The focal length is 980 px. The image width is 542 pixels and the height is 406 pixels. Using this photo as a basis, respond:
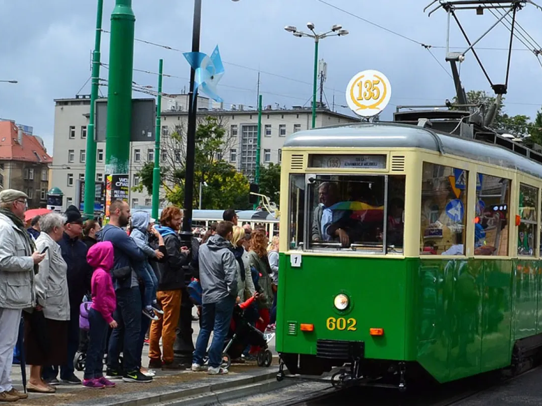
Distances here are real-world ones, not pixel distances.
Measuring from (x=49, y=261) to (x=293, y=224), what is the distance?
8.04 ft

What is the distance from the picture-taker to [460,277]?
1037cm

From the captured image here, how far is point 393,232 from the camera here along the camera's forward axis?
9.58 meters

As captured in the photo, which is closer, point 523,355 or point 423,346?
point 423,346

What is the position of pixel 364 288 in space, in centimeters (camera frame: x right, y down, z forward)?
(91, 84, 955)

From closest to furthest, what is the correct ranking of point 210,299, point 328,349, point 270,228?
1. point 328,349
2. point 210,299
3. point 270,228

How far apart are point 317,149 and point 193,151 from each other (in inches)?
117

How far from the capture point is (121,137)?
12086 mm

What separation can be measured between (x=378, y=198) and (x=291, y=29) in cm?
2619

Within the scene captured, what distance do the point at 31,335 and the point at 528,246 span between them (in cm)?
646

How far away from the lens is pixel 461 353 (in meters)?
10.4

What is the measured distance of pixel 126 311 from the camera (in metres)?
10.6

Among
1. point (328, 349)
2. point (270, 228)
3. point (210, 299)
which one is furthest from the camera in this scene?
point (270, 228)

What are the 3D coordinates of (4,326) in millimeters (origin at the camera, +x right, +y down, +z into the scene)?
(-2467, 1145, 9161)

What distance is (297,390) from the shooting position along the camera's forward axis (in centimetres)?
1171

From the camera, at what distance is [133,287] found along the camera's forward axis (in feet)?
34.8

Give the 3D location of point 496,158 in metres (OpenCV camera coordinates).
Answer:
(2.62, -0.51, 11.38)

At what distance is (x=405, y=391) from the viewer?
1120 cm

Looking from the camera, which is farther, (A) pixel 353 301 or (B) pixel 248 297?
(B) pixel 248 297

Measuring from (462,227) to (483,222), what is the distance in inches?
26.7

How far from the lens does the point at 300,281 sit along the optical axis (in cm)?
981

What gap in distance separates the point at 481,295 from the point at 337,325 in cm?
217

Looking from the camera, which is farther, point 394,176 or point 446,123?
point 446,123
